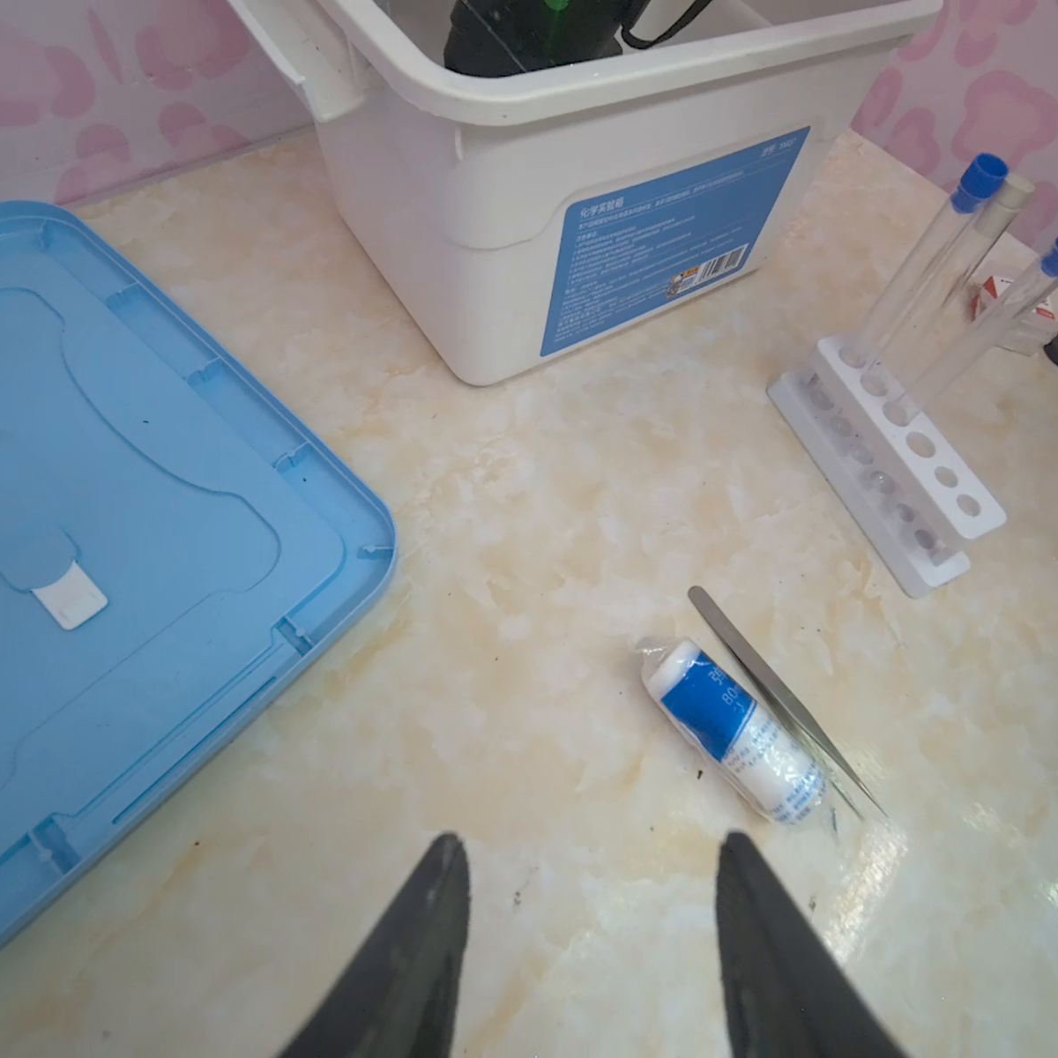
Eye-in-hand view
1. To place the white bin at <548, 204> at the blue-labelled white bottle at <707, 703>, which direction across the image would it travel, left or right?
right
2. In the displayed image, does the blue-labelled white bottle lie down or up relative to the white bin at <548, 204>?
down
3. Is the blue-labelled white bottle too wide for the fingers, given they open to 2 cm?
Yes
